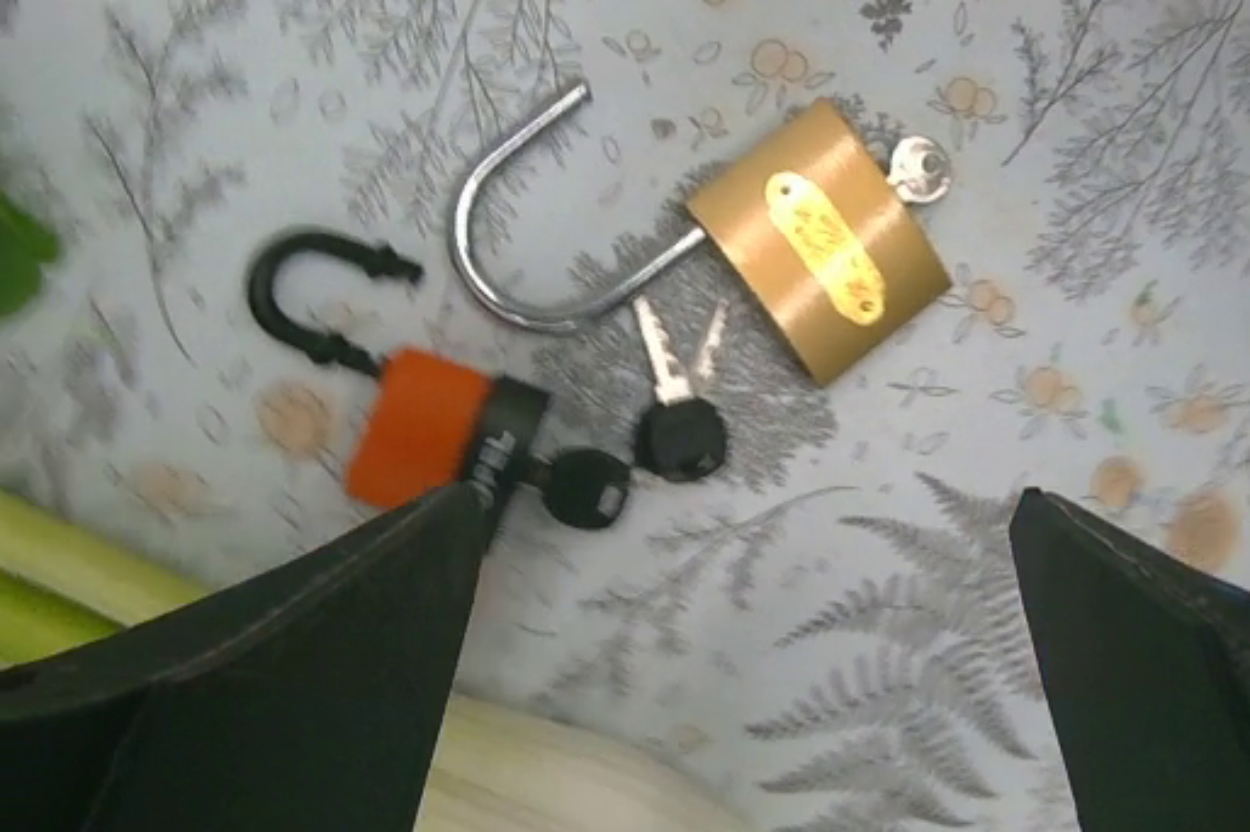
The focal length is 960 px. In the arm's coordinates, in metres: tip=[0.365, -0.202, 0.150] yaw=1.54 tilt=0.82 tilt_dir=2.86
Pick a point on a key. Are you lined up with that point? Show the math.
Key: pixel (682, 431)
Going straight down, the gripper lands at: (642, 423)
Error right in the picture ≈ 0.010 m
Error up in the picture ≈ -0.003 m
Picture right, in the arm's axes = (cos(yaw), sin(yaw)) = (cos(1.54), sin(1.54)) = (0.031, 1.000)
Picture up, in the arm's axes = (-sin(yaw), cos(yaw)) = (-1.000, 0.031)
Move = error right · picture right + error up · picture up = 0.010 · (0.031, 1.000) + (-0.003) · (-1.000, 0.031) = (0.003, 0.010) m
Target = tip + move = (0.365, -0.202) + (0.003, 0.010) = (0.368, -0.192) m
Distance to move = √(0.003² + 0.010²) = 0.010 m
Lined up (within 0.02 m)? 0.010 < 0.02, so yes
